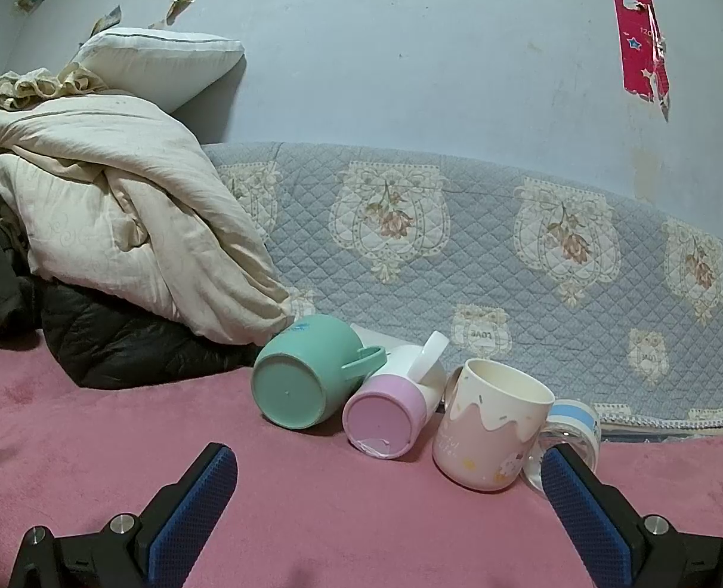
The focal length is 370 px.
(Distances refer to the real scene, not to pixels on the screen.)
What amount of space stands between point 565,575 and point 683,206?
2.454ft

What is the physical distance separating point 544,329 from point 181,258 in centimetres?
49.3

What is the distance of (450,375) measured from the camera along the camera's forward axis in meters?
0.325

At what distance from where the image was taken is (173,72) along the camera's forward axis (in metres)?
0.543

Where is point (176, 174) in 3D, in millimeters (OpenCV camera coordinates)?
(-213, -142, 369)

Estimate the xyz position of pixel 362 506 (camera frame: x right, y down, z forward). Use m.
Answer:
(-0.001, 0.145, 0.222)

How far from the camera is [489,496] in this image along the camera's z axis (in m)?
0.252

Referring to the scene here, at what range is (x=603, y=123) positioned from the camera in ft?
1.822

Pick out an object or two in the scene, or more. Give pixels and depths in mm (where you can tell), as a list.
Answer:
- teal cup [303, 375]: 291 mm
- pink-and-white cup [390, 414]: 283 mm
- grey-blue quilted backrest [509, 259]: 528 mm
- blue band [576, 413]
- cream-and-pink mug [488, 432]: 249 mm

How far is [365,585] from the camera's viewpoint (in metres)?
0.153

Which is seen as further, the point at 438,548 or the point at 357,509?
the point at 357,509

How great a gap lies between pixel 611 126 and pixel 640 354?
44.9 cm

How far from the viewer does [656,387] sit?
0.428m

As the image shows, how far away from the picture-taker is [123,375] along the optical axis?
1.020 ft

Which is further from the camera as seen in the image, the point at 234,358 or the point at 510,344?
the point at 510,344

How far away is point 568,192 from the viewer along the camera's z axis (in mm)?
524

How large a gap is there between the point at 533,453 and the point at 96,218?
0.501 meters

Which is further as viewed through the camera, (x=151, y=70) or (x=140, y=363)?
(x=151, y=70)
